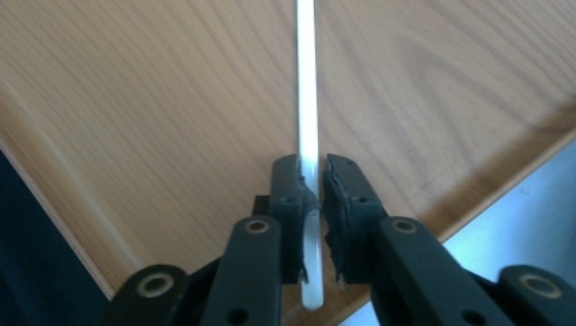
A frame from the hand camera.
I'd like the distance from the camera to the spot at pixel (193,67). 116 mm
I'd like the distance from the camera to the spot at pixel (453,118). 110 mm
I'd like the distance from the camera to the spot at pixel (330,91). 113 mm
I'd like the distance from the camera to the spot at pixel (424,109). 110 mm
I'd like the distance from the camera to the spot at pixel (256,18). 115 mm
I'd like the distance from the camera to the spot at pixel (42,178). 114 mm
